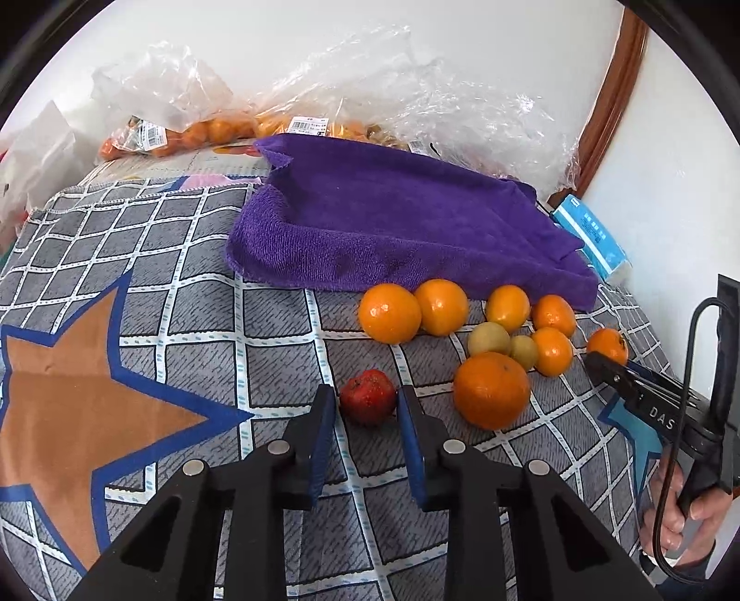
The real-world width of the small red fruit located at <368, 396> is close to 2.4 cm.
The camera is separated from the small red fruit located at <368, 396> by 11.3 cm.
